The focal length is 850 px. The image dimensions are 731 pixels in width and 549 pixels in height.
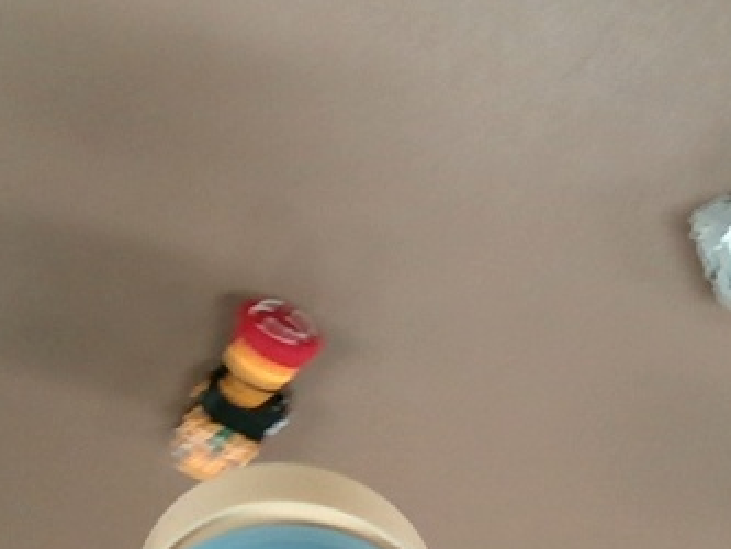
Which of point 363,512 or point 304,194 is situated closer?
point 363,512

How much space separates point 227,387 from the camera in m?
0.35

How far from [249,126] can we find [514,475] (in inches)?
7.80

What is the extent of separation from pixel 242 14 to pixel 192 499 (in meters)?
0.24

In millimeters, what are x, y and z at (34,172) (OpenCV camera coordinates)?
(-137, -42, 349)

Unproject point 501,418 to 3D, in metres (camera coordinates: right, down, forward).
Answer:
(0.062, 0.066, 0.385)

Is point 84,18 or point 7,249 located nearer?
point 84,18

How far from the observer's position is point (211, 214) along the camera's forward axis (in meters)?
0.36

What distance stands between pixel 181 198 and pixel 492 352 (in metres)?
0.15

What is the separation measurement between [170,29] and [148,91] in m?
0.03

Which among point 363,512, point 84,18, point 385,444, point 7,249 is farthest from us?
point 385,444

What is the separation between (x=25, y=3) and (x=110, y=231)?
9.4cm

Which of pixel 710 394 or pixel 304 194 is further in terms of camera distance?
pixel 710 394

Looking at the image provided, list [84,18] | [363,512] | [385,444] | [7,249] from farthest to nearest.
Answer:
[385,444]
[7,249]
[84,18]
[363,512]

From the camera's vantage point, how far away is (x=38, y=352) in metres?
0.37

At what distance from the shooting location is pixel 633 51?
0.35m

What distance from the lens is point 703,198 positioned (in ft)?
1.19

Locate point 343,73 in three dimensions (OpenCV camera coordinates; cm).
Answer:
(-0.9, -8.0, 34.4)

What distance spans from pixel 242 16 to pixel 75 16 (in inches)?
2.56

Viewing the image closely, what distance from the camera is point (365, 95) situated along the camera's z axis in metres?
0.35

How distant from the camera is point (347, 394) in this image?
380 millimetres

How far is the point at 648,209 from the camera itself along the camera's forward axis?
1.192 ft

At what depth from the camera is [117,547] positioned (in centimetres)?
39.6
